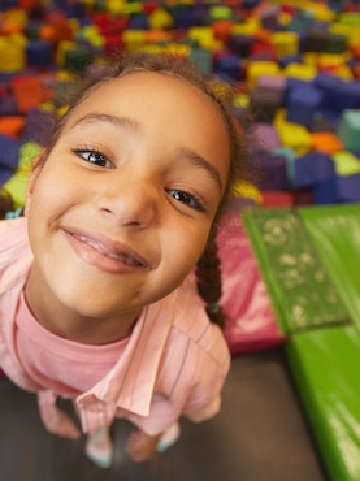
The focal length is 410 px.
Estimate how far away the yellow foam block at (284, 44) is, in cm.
312.1
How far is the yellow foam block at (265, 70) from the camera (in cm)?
272.9
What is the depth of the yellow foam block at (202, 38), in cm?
331.1
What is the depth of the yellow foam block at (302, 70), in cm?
280.1
